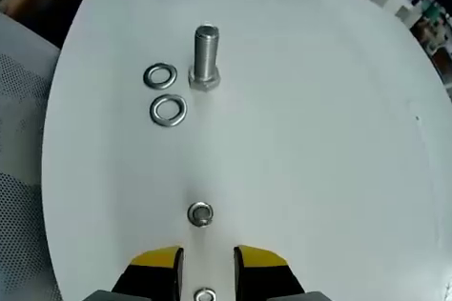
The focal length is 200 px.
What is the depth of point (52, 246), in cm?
15.1
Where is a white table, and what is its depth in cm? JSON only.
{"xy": [338, 150], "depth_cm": 19.0}
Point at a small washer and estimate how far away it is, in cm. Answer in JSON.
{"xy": [205, 297], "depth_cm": 14.7}
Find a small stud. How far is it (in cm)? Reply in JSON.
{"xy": [199, 213], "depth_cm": 16.8}
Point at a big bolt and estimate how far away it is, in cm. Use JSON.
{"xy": [205, 57], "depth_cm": 16.4}
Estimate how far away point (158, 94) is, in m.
0.200
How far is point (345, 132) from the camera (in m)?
0.197
